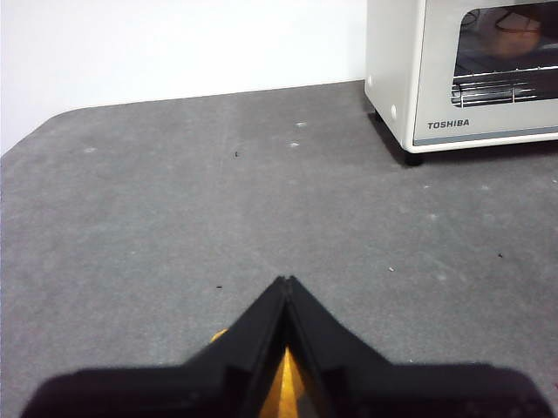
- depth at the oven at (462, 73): 37.0 cm.
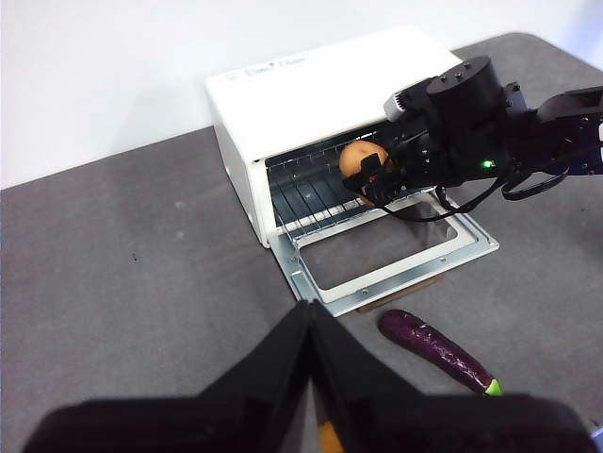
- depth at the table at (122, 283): 64.8 cm.
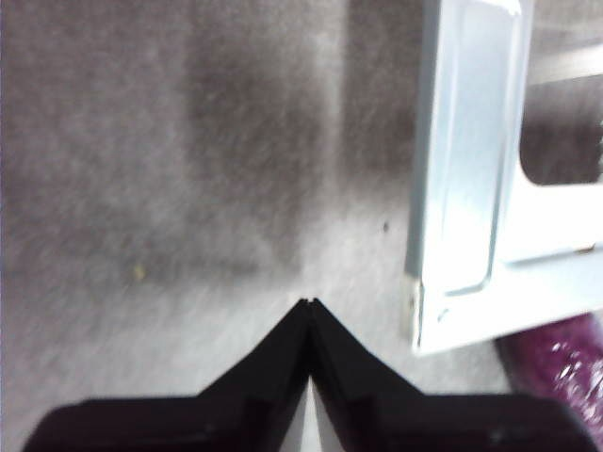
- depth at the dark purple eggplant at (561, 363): 17.8 cm.
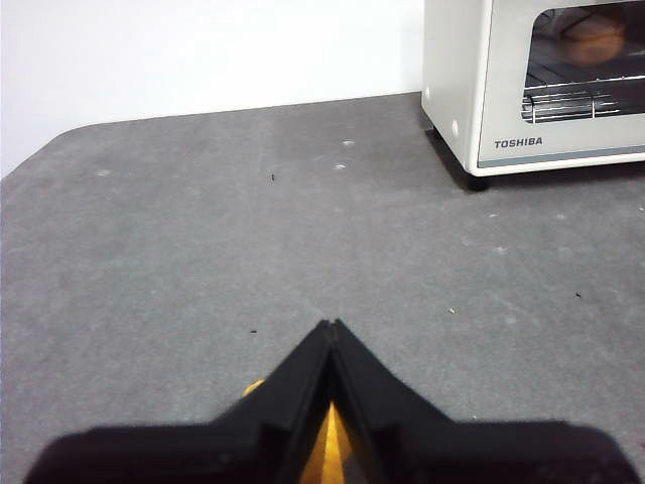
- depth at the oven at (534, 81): 36.8 cm.
